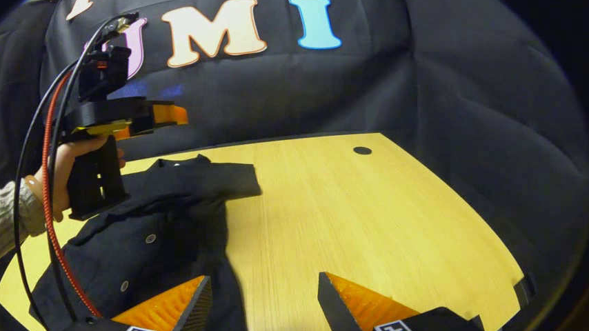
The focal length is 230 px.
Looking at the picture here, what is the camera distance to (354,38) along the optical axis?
2.407 ft

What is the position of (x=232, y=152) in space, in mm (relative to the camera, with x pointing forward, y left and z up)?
(650, 178, 48)

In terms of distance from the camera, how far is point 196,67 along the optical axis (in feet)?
2.233

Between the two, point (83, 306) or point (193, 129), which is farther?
point (193, 129)

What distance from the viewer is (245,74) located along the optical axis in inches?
28.70

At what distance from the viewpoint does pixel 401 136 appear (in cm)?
96.7

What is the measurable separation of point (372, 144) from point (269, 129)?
381 mm

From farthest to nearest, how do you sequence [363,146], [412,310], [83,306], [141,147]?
[141,147] → [363,146] → [83,306] → [412,310]

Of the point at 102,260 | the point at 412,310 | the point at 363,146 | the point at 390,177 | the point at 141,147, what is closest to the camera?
the point at 412,310

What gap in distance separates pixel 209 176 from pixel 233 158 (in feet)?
0.595

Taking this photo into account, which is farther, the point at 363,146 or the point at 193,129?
the point at 193,129

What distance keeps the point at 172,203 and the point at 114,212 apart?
0.130 metres

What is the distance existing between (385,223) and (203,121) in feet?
2.299

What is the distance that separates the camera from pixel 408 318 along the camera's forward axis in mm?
67

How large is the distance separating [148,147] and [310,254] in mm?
783

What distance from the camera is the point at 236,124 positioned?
0.802m

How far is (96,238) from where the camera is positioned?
274 mm

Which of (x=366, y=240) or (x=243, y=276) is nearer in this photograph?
(x=243, y=276)

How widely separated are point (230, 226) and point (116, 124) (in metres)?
0.251

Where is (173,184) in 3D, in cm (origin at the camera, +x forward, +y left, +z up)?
(38.9, 22.9, -3.5)

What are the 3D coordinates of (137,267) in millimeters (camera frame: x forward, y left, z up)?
(235, 222, -160)

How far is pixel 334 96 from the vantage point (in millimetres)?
827

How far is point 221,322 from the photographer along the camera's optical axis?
0.179m
